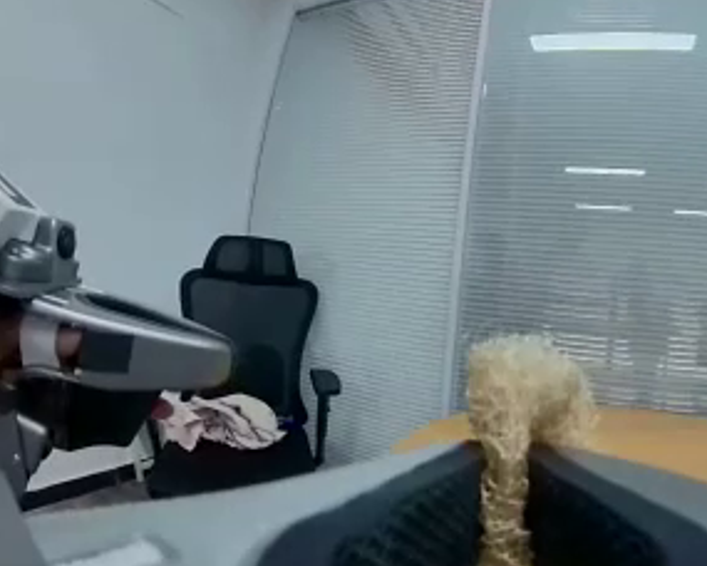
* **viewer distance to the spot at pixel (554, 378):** 0.10 m
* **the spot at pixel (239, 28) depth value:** 1.98 m
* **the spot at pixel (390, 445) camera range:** 1.49 m
